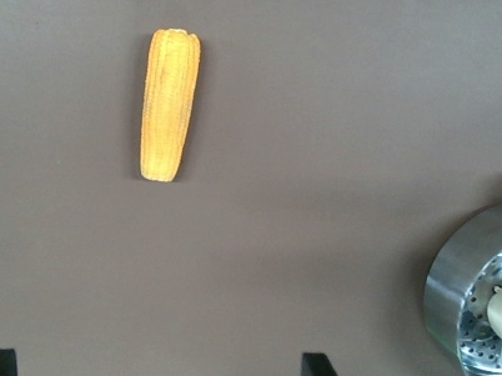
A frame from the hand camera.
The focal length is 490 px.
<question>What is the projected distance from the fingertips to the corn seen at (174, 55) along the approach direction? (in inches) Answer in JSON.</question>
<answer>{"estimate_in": 12.8}</answer>
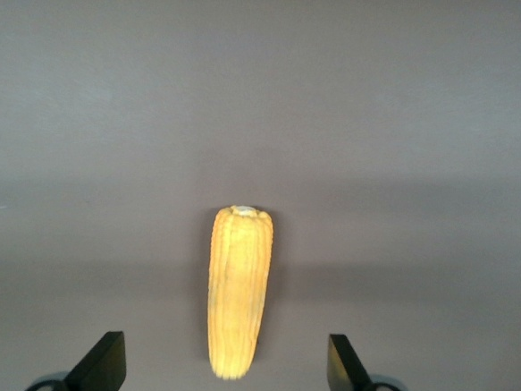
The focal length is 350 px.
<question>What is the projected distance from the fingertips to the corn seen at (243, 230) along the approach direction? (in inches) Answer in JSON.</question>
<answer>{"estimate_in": 4.4}</answer>
